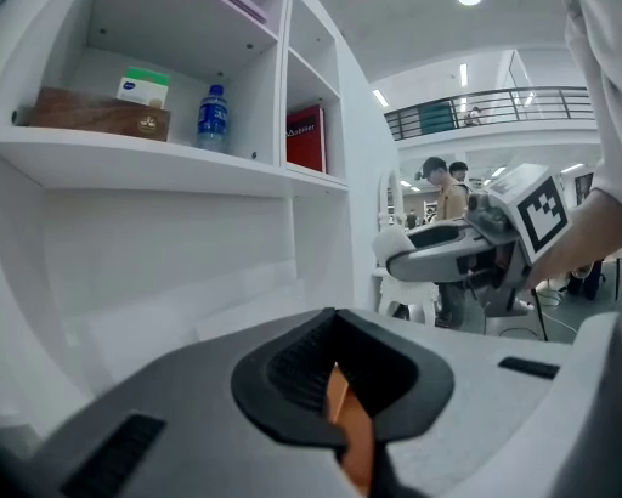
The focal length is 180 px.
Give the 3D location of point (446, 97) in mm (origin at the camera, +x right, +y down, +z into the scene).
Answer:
(2954, -3320, 2551)

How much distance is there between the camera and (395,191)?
166.6 cm

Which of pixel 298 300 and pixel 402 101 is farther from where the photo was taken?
pixel 402 101

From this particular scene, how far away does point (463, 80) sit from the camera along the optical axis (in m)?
2.191

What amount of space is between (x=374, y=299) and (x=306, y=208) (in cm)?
105.7

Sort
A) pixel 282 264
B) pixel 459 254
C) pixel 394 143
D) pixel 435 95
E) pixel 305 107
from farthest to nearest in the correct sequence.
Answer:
pixel 435 95
pixel 394 143
pixel 282 264
pixel 305 107
pixel 459 254

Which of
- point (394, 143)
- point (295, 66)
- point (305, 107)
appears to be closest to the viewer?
point (295, 66)

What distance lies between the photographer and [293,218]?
0.700 meters

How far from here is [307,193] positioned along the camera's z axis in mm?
577

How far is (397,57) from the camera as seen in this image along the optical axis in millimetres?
2399

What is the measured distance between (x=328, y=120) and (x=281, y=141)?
0.319 m

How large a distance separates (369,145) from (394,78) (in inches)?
156.90

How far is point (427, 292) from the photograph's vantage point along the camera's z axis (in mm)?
1106

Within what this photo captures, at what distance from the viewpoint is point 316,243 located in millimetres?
661

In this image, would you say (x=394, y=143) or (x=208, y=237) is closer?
(x=208, y=237)

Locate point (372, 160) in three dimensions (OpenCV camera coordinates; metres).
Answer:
(0.489, -0.711, 1.315)

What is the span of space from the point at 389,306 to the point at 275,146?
1.421 meters

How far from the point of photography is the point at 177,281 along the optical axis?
1.417 feet

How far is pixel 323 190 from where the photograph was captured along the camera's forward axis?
506mm

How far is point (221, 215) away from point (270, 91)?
0.354 metres

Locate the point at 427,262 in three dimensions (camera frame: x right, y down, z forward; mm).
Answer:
(99, 15, 141)

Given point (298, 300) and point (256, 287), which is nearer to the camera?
point (256, 287)

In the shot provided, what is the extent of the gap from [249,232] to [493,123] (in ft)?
15.264
